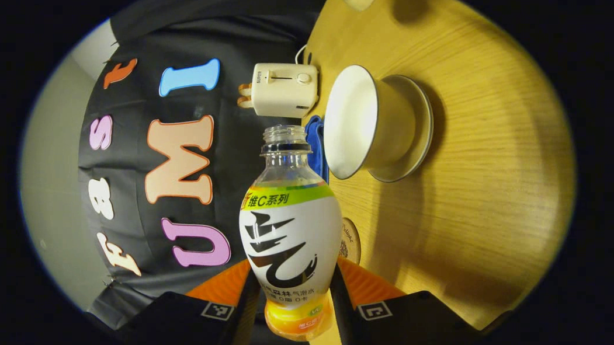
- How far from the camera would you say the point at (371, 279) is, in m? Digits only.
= 0.088
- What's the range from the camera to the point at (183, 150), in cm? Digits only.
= 55.1
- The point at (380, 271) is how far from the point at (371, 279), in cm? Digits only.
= 8.0
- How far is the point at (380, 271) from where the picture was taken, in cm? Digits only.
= 14.9
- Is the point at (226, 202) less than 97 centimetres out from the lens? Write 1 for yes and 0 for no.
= 1
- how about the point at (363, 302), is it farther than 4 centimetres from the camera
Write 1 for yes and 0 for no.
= 1
